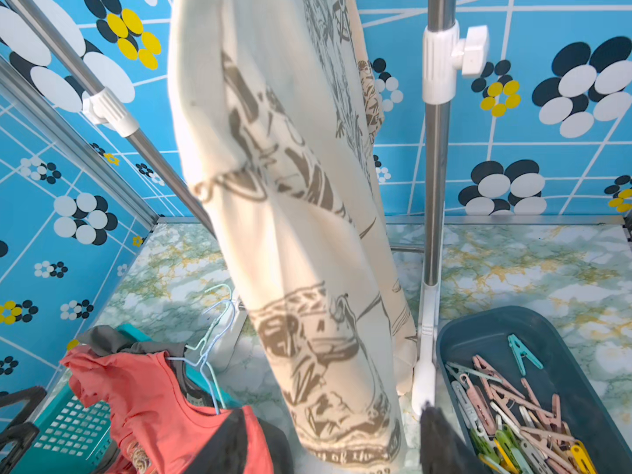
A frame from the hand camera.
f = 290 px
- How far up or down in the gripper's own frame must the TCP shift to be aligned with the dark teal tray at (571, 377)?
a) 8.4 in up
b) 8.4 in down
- b
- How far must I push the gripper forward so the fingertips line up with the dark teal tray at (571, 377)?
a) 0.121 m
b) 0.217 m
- b
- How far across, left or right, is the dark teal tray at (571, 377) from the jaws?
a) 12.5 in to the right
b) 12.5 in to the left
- a
